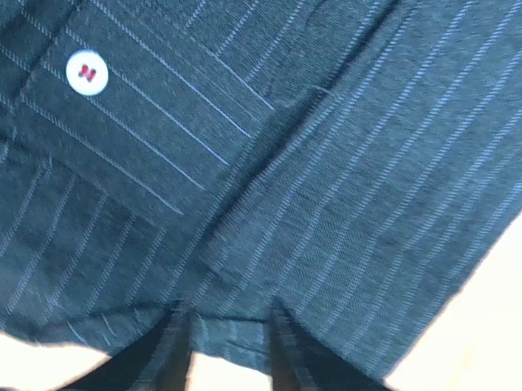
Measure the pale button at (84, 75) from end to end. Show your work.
True span ≈ 1.2 cm
Edges: (72, 87), (102, 58)
Span in pixels = √((102 - 72)² + (87 - 58)²) = 42 px
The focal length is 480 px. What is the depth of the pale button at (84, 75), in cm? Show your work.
Distance = focal length × true span / span in pixels = 480 × 1.2 / 42 = 13.7 cm
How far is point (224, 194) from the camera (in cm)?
16.6
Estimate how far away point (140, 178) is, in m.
0.155
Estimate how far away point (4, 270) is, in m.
0.164
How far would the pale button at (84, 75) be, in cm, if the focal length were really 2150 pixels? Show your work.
Distance = focal length × true span / span in pixels = 2150 × 1.2 / 42 = 61.4 cm
